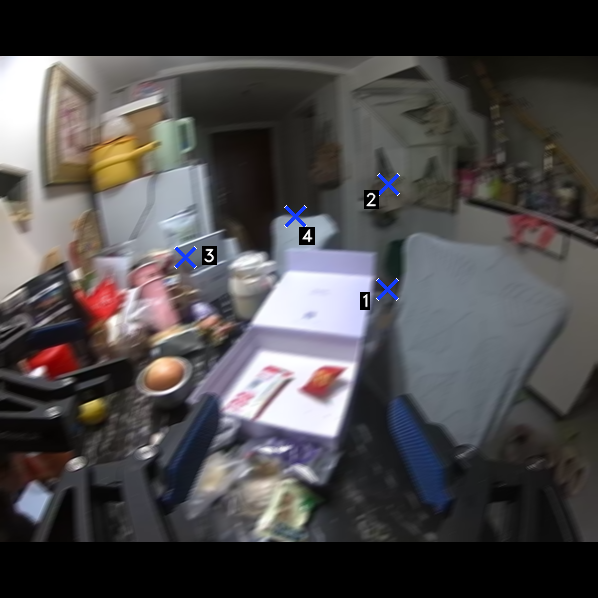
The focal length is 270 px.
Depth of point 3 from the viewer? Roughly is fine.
~0.8 metres
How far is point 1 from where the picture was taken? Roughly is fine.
~2.2 metres
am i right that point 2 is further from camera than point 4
no
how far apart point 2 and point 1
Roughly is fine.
~0.9 metres
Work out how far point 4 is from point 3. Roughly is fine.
~3.1 metres
